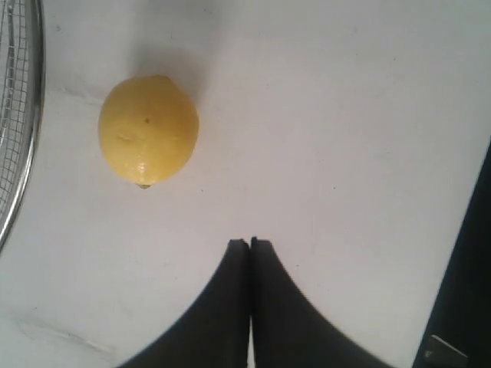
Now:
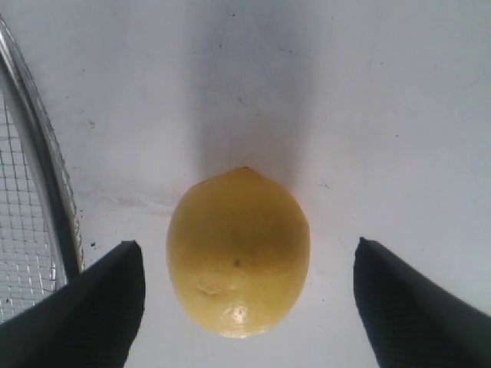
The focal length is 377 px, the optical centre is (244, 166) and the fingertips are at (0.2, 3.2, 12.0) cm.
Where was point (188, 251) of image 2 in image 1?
[116, 110]
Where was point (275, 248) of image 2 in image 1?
[175, 119]
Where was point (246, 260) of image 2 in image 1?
[154, 121]
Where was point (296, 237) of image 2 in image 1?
[190, 121]
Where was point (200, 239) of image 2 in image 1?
[125, 103]
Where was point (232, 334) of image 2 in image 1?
[134, 173]
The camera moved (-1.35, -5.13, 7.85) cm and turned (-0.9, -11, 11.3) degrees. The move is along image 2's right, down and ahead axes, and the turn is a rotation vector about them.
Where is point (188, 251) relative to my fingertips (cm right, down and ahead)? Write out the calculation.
Same point in image 1: (116, 110)
Lens distortion: small
Without the rotation = (116, 110) rotated by (0.9, 11, -11.3) degrees = (184, 125)
Disparity in y = 125 − 251 = -126 px
Pixels from centre = 125 − 166 = -41 px
Depth = (focal length × move down − pixels from centre × move ahead) ÷ disparity = (377 × (-5.13) − (-41) × 7.85) ÷ (-126) = (-1934.01 − (-321.85)) ÷ (-126) = -1612.16 ÷ (-126) = 12.8 cm
Right of the camera = (x − centre x) × depth ÷ focal length = (188 − 244) × 12.8 ÷ 377 = -1.9 cm
Down from the camera = (y − centre y) × depth ÷ focal length = (251 − 166) × 12.8 ÷ 377 = 2.9 cm
From the fingertips = (right, down, depth) − fingertips = (-1.9, 2.9, 12.8) − (0.2, 3.2, 12.0) = (-2.1, -0.3, 0.8) cm
Is that point where the fingertips would close? maybe
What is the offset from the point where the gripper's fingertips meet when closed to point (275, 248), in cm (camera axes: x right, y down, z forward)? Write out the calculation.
Same point in image 1: (175, 119)
Lens distortion: small
Without the rotation = (175, 119) rotated by (0.9, 11, -11.3) degrees = (239, 121)
Disparity in y = 121 − 248 = -127 px
Pixels from centre = 121 − 166 = -45 px
Depth = (focal length × move down − pixels from centre × move ahead) ÷ disparity = (377 × (-5.13) − (-45) × 7.85) ÷ (-127) = (-1934.01 − (-353.25)) ÷ (-127) = -1580.76 ÷ (-127) = 12.4 cm
Right of the camera = (x − centre x) × depth ÷ focal length = (275 − 244) × 12.4 ÷ 377 = 1.0 cm
Down from the camera = (y − centre y) × depth ÷ focal length = (248 − 166) × 12.4 ÷ 377 = 2.7 cm
From the fingertips = (right, down, depth) − fingertips = (1.0, 2.7, 12.4) − (0.2, 3.2, 12.0) = (0.8, -0.5, 0.4) cm
Is that point where the fingertips would close? maybe
